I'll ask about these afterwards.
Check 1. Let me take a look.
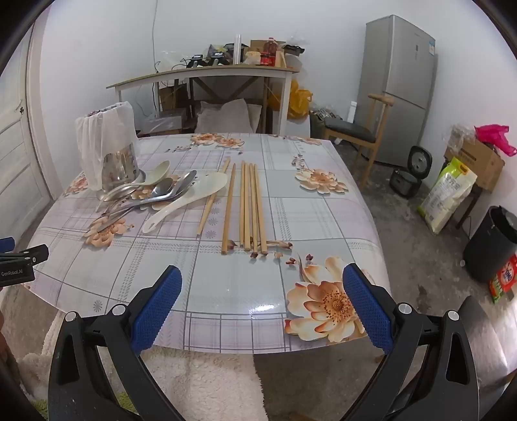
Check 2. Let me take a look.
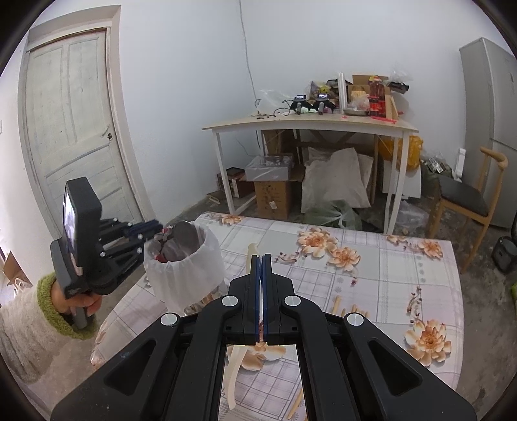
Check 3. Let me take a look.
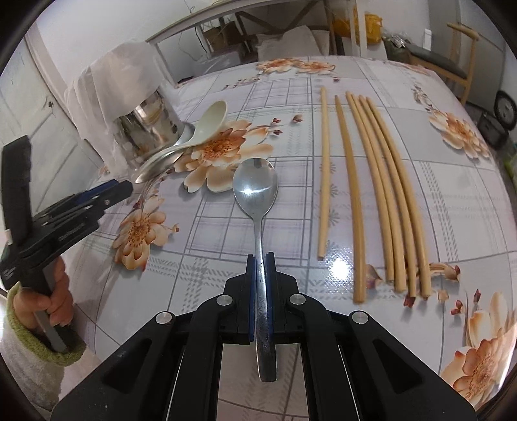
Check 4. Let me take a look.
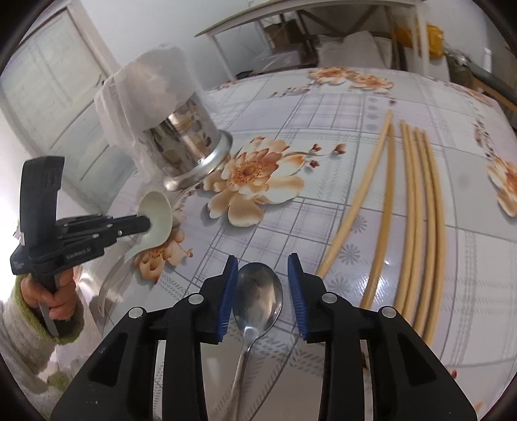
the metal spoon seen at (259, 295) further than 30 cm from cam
No.
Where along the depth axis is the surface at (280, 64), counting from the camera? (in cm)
Approximately 93 cm.
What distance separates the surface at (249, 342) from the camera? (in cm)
Close to 11 cm.
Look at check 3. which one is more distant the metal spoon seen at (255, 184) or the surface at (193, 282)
I think the metal spoon seen at (255, 184).
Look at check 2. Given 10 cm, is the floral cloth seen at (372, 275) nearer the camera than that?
No.
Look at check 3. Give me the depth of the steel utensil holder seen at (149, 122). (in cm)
Depth: 18 cm.
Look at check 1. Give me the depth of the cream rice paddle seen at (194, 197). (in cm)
Approximately 31 cm.
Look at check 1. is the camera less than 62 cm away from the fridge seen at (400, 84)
No.
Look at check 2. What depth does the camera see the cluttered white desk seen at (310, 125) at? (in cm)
84 cm.
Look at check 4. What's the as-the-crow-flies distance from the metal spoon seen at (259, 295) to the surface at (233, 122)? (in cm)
The distance is about 26 cm.
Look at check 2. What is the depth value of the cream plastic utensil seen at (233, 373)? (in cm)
22 cm or so.
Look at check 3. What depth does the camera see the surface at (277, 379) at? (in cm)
Depth: 9 cm.
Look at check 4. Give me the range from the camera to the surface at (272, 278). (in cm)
The depth is 12 cm.
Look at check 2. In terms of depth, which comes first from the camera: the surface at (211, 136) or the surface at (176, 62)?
That's the surface at (176, 62).
